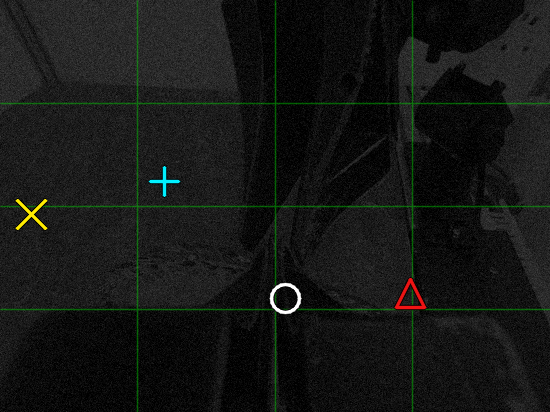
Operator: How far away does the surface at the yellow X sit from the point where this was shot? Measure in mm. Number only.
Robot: 427
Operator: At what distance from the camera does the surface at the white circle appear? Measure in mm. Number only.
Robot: 87
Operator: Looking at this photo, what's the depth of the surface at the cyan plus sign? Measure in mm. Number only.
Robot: 470
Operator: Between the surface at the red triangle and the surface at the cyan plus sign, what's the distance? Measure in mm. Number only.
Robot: 344
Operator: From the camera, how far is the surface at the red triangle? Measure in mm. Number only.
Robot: 343
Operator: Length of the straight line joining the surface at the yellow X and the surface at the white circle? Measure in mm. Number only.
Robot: 467
